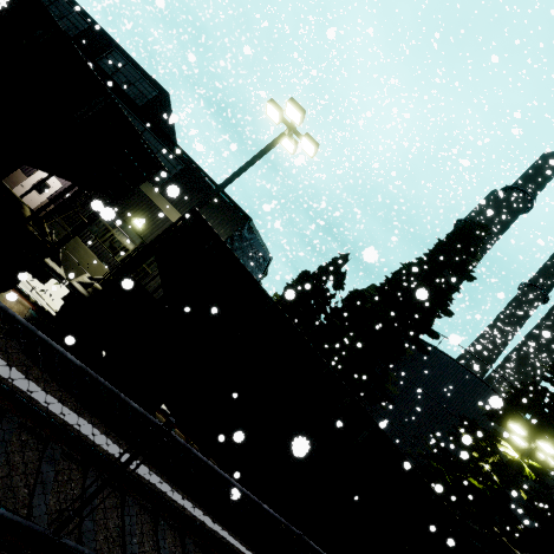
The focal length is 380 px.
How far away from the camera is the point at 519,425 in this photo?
1645 cm

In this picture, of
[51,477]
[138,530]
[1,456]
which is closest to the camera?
[1,456]

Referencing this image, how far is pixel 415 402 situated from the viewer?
24626mm

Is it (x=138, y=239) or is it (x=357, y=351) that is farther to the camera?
(x=357, y=351)

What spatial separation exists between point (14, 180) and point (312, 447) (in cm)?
1944

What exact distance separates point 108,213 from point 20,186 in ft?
69.0

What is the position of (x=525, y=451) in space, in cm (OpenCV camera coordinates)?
(1108, 780, 1647)

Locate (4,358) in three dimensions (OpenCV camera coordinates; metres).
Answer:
(-4.80, 1.44, 6.67)

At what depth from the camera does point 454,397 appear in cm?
2419

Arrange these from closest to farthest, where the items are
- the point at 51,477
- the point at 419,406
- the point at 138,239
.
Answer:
the point at 51,477 < the point at 138,239 < the point at 419,406

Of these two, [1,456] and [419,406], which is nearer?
[1,456]

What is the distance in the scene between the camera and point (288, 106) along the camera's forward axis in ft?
42.0

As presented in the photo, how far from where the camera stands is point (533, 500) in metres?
19.1

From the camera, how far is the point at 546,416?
1723 cm

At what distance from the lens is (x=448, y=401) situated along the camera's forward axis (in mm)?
24156

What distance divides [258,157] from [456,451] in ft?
69.9

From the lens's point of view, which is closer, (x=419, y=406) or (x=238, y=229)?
(x=238, y=229)

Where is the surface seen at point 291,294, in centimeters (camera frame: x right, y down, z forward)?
(26, 31, 659)

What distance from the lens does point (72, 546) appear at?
274 centimetres

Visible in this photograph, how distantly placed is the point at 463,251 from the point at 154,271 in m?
18.3

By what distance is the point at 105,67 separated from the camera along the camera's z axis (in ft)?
74.0

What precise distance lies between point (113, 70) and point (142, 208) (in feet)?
35.5

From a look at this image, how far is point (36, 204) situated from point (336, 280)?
15.5 metres
